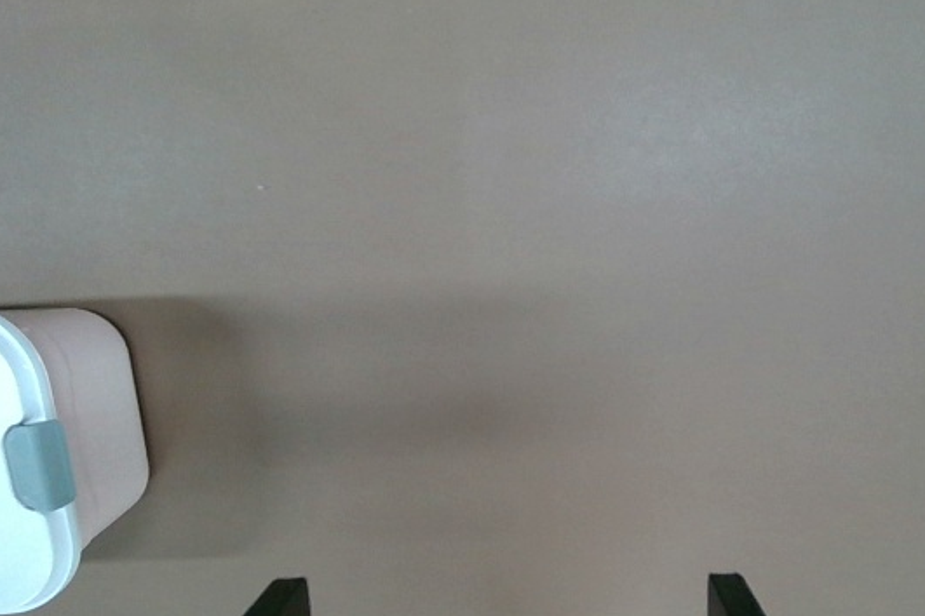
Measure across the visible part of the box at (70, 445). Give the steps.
Real size ≈ 21.6 cm
Opposite edges: (70, 310), (70, 580)
Size in the image = 580 - 310 = 270 px
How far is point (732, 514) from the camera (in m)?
0.62
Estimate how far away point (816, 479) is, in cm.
60.9
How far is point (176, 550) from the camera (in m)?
0.65
